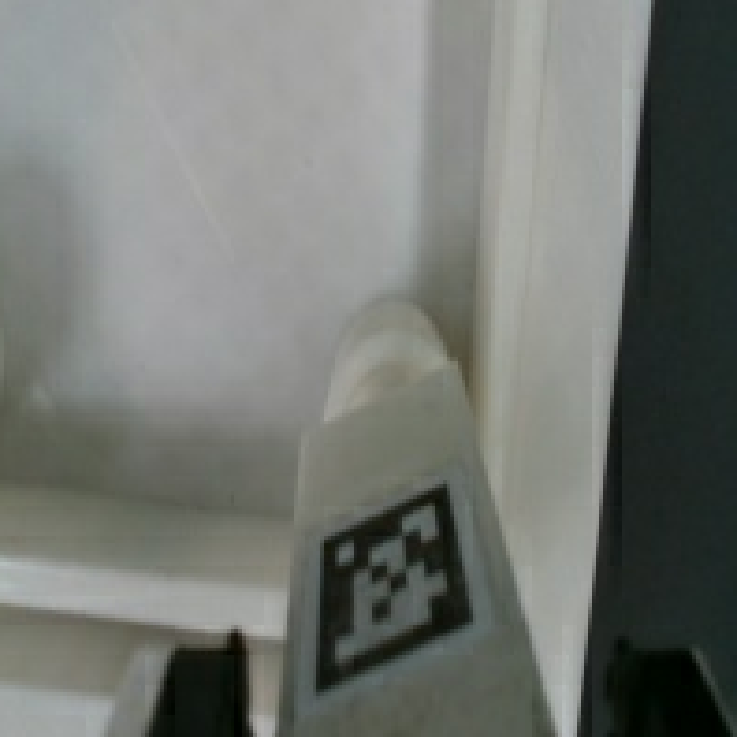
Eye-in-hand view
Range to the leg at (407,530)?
That's 86 millimetres.

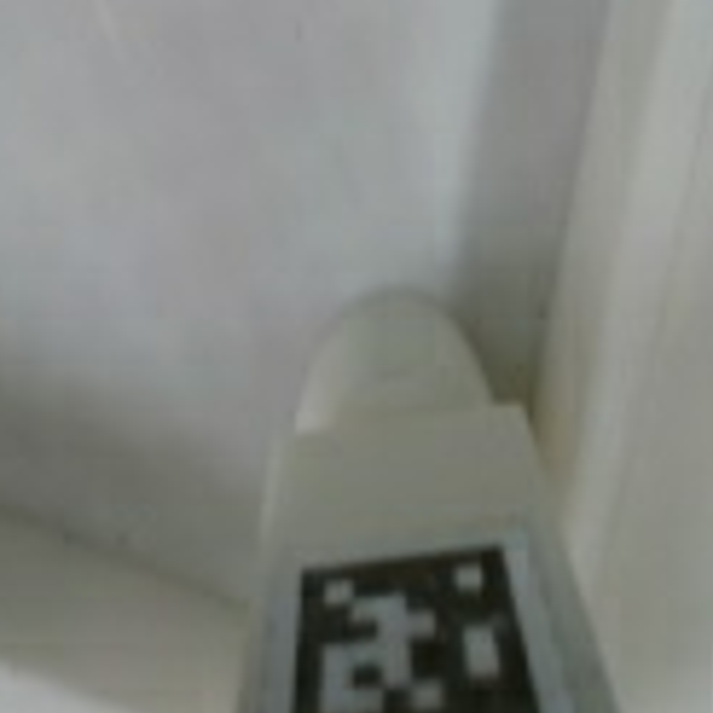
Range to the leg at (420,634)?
That's 82 millimetres.

